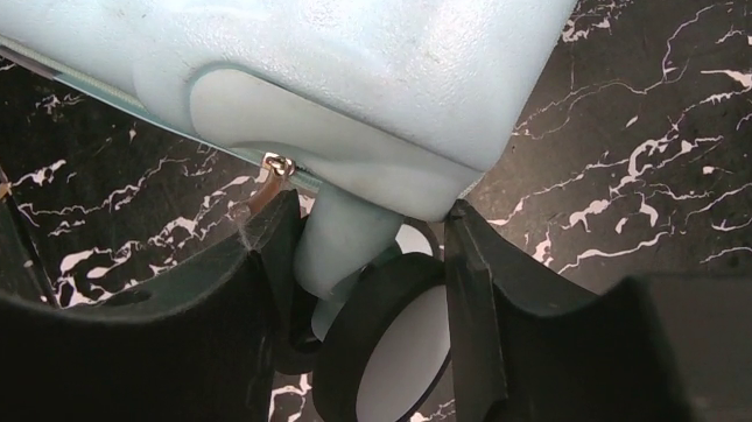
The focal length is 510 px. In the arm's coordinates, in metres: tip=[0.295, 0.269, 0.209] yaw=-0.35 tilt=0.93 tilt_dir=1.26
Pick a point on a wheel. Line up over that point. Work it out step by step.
Wheel: at (387, 343)
Going straight down, the gripper lands at: (374, 207)
Gap right in the image ≈ 0.004 m
Gap up in the image ≈ -0.032 m
Image right, in the arm's axes = (cos(yaw), sin(yaw)) = (cos(-0.35), sin(-0.35)) = (0.939, -0.343)
Image up, in the arm's axes = (-sin(yaw), cos(yaw)) = (0.343, 0.939)
Move = gap right · image right + gap up · image up = 0.004 · (0.939, -0.343) + (-0.032) · (0.343, 0.939) = (-0.007, -0.031) m
New position = tip + move = (0.295, 0.269) + (-0.007, -0.031) = (0.288, 0.238) m
Length of the move = √((-0.007)² + (-0.031)²) = 0.032 m
Already lined up (within 0.02 m)? 0.032 ≥ 0.02, so no
